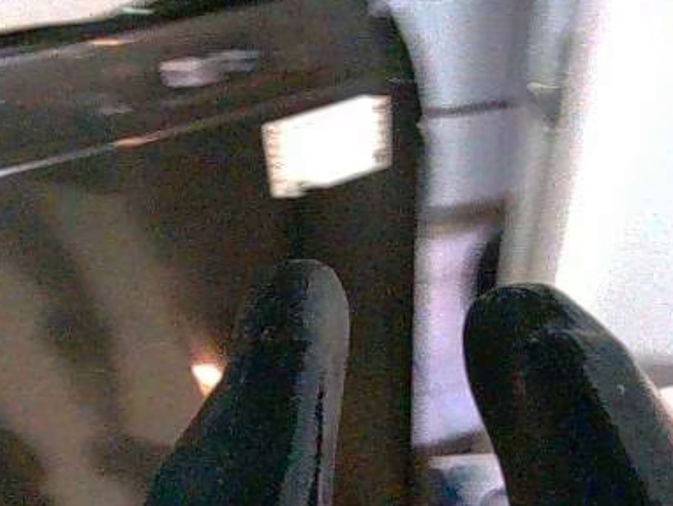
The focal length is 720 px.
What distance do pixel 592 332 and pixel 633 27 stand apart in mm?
286

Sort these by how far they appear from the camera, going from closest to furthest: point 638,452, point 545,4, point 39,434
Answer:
1. point 638,452
2. point 545,4
3. point 39,434

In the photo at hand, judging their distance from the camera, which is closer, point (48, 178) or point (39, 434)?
point (48, 178)

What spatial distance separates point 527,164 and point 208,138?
0.166m

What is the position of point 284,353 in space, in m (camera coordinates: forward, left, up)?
(0.077, 0.006, -0.011)

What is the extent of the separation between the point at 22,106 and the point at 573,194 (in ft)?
0.906

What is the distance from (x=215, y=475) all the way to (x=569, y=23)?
0.317m

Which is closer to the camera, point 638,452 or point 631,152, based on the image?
point 638,452

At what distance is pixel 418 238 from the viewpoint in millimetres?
442

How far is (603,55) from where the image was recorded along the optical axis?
13.30 inches

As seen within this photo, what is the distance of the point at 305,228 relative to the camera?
406 millimetres

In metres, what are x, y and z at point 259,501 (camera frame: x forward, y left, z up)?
(0.060, 0.007, -0.021)

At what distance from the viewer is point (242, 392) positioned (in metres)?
0.071

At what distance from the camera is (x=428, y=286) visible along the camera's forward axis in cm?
47.0

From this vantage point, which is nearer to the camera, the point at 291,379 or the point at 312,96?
the point at 291,379

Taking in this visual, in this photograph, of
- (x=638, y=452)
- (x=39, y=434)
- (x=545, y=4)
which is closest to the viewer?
(x=638, y=452)

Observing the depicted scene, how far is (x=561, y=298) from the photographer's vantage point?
0.296 ft

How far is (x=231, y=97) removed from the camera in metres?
0.346

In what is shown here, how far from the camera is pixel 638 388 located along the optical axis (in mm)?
71

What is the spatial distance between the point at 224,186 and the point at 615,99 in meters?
0.201

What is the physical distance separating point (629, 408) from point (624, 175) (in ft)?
1.063

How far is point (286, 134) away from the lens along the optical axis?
36.7 centimetres

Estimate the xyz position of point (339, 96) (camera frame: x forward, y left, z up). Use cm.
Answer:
(36.5, -0.1, 8.1)
